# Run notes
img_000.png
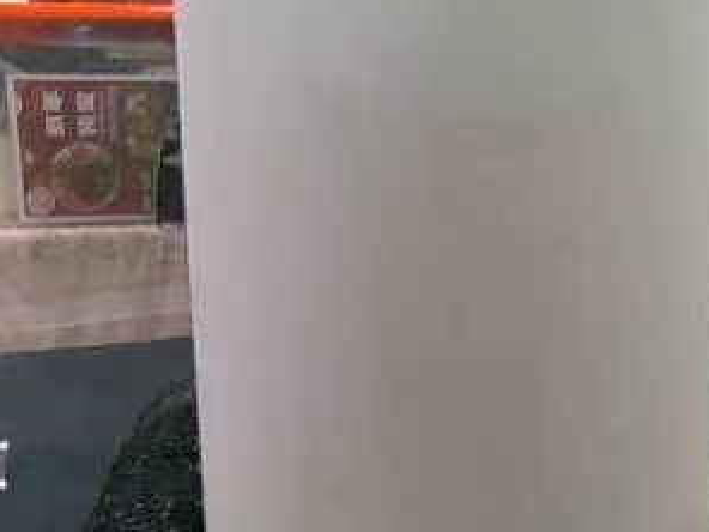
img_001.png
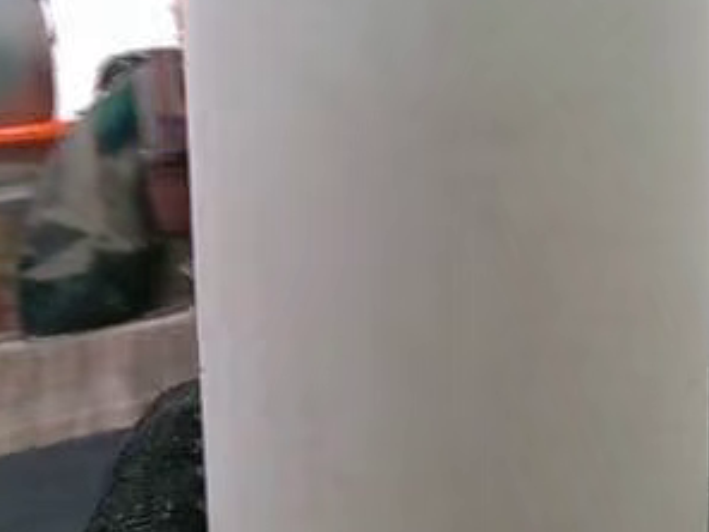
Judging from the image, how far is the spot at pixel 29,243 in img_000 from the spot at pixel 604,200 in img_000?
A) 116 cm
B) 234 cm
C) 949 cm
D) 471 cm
A
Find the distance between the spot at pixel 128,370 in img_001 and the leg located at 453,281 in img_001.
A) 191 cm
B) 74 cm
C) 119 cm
C
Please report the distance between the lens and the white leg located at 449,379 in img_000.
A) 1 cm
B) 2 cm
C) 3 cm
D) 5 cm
D
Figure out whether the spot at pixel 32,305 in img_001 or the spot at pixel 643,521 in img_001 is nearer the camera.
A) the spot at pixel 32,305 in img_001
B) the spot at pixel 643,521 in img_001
B
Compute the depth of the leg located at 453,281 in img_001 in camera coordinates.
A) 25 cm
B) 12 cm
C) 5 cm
C
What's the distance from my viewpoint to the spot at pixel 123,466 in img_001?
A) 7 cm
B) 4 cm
A
